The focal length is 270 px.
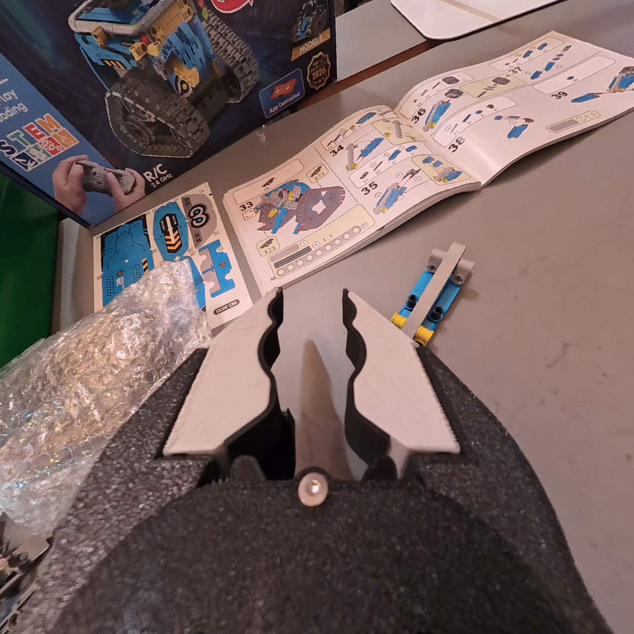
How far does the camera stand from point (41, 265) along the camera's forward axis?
0.248 metres

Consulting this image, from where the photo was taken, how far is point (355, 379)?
0.081m

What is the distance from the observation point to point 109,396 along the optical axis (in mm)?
141

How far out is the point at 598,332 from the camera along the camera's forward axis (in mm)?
147

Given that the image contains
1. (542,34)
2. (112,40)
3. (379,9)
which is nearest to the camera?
(112,40)

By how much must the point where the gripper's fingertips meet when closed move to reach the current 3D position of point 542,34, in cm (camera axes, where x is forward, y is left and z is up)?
(11.4, -22.6, 27.0)

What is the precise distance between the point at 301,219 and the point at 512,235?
0.155 meters

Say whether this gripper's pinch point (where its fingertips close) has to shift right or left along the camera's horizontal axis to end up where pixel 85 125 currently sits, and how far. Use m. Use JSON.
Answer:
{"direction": "left", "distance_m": 0.190}

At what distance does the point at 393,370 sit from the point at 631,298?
0.170 metres

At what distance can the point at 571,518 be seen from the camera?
0.118 metres

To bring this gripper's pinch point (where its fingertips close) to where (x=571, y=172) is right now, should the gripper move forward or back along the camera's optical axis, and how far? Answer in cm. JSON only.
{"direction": "forward", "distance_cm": 4.0}

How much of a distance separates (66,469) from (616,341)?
29.5cm

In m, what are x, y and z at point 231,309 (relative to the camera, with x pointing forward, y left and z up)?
(0.202, 0.065, 0.006)

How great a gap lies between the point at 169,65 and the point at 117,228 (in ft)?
0.501

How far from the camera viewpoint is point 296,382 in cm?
16.9

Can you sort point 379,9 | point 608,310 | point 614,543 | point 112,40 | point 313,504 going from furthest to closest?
point 379,9 → point 112,40 → point 608,310 → point 614,543 → point 313,504

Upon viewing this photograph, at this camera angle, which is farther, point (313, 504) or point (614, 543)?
point (614, 543)

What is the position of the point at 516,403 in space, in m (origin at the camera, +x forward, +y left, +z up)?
(0.140, -0.105, -0.046)

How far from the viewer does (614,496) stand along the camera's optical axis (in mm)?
118

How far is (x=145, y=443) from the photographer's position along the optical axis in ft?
0.208

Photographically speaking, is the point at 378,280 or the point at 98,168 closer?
the point at 378,280

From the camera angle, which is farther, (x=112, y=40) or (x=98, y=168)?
(x=98, y=168)

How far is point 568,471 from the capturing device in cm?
12.5

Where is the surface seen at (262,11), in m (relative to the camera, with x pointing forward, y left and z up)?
(0.225, 0.047, 0.259)

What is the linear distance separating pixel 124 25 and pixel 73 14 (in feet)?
0.096

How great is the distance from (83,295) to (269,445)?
0.869ft

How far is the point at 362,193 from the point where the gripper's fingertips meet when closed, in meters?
0.107
